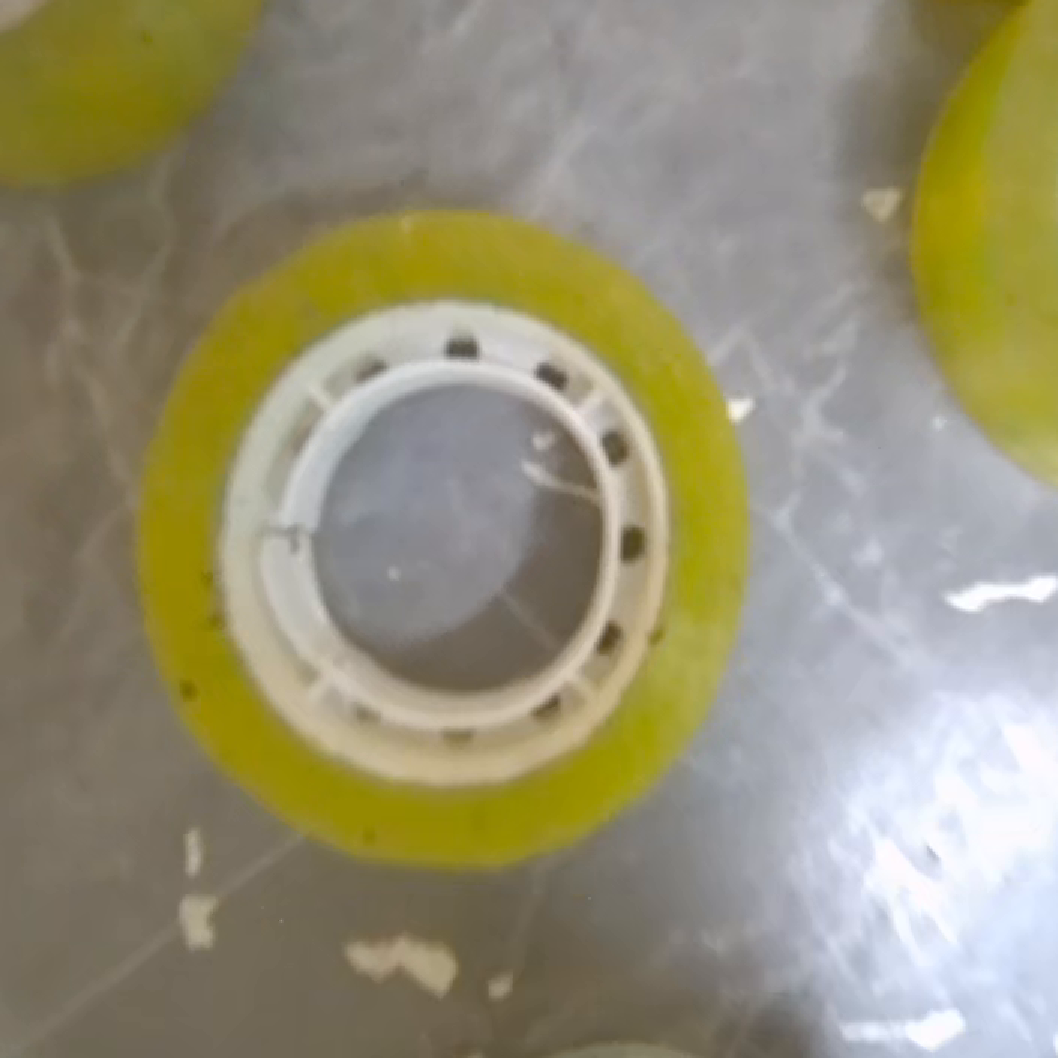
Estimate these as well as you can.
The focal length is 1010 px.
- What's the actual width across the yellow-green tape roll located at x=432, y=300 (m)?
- ~0.048 m
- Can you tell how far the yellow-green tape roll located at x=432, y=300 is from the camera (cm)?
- ~7.9 cm
